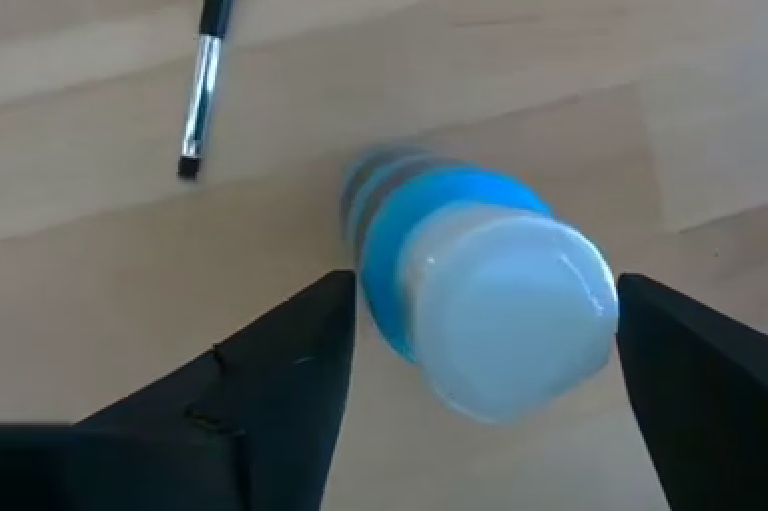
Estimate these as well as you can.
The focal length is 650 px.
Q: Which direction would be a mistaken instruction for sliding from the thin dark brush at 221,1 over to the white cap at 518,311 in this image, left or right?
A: Left
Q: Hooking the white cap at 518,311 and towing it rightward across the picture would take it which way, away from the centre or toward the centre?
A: Away from the centre
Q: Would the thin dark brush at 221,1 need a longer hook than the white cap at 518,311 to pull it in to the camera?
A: Yes
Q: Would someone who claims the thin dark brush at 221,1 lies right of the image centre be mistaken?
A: Yes
